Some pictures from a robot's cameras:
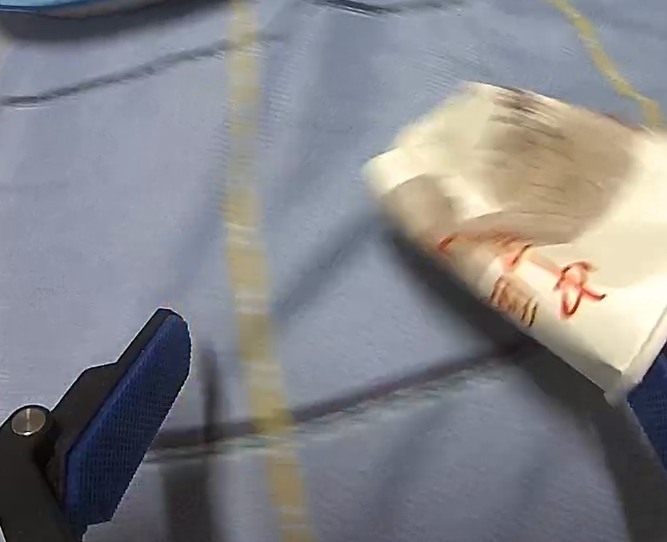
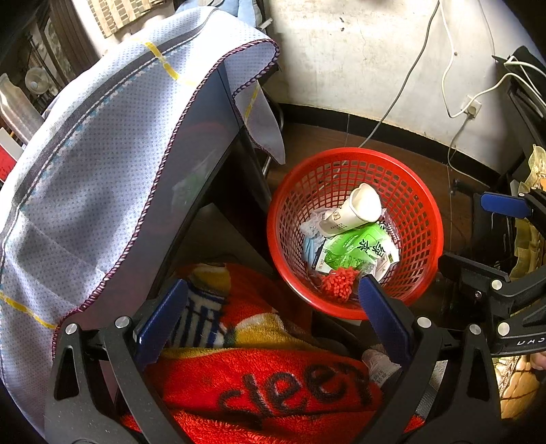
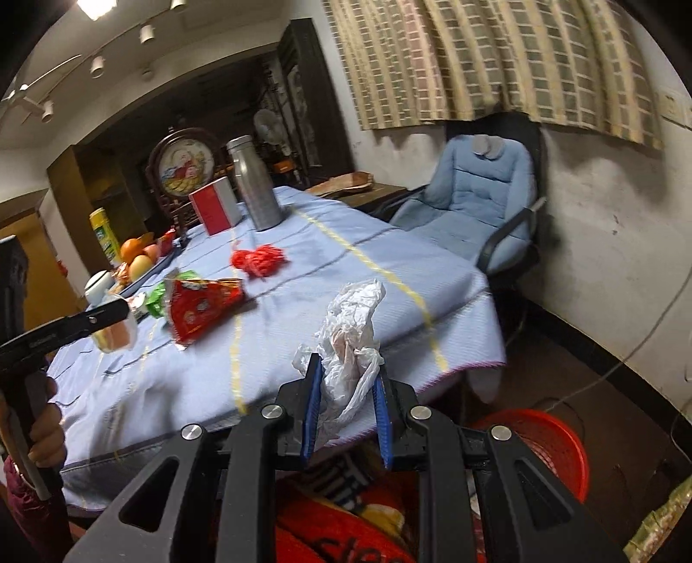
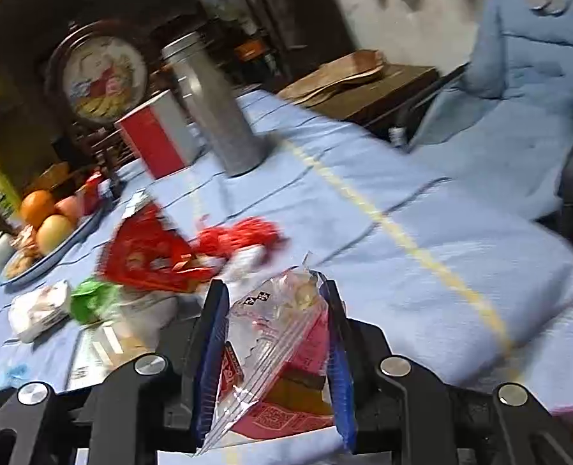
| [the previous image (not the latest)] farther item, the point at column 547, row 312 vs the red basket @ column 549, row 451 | point at column 547, row 312 |
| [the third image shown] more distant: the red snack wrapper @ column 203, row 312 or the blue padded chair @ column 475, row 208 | blue padded chair |
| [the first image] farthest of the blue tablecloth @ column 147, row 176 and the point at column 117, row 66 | point at column 117, row 66 |
